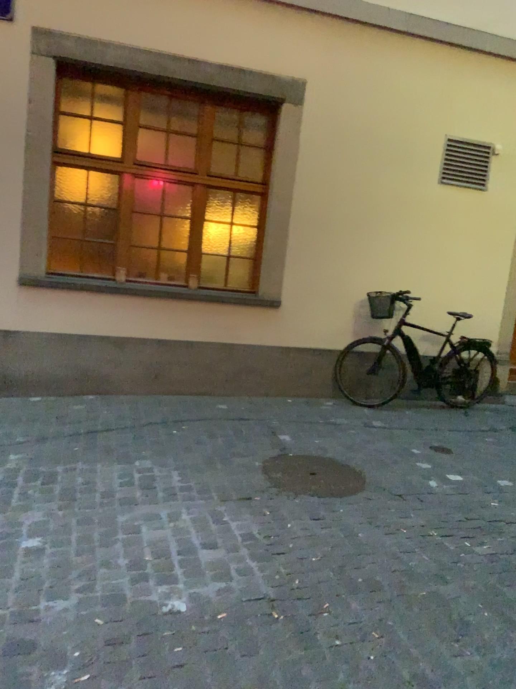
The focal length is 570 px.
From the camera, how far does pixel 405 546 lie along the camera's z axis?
2941 millimetres

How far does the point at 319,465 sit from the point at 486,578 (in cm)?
155

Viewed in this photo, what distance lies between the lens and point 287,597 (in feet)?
7.89

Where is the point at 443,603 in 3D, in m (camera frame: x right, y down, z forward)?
(0.79, 1.13, 2.43)

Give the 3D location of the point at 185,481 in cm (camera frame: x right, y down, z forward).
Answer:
(-45, 91, 360)

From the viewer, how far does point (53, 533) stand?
2.83m

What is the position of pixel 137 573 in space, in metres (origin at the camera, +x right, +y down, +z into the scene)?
(-0.53, 1.04, 2.52)

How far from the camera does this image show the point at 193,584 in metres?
2.46

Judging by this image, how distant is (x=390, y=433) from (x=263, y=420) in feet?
3.61

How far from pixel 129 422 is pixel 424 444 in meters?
2.43

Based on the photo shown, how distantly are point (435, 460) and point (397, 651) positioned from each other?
2.44 meters

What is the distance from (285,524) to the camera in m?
3.11

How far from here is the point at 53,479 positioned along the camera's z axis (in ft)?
11.4

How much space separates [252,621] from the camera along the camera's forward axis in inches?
87.6

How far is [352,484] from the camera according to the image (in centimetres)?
376

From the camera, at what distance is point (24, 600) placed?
2.27m

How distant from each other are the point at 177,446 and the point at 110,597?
6.19 ft
